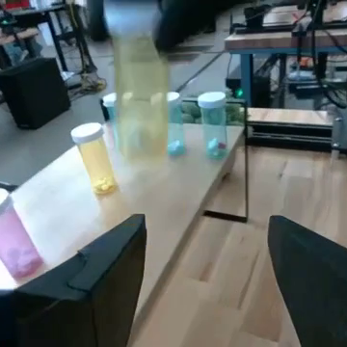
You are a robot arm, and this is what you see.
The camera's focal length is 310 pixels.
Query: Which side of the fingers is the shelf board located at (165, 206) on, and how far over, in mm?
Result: From here, 27 mm to the left.
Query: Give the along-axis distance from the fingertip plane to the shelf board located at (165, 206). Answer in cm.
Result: 14.2 cm or so.
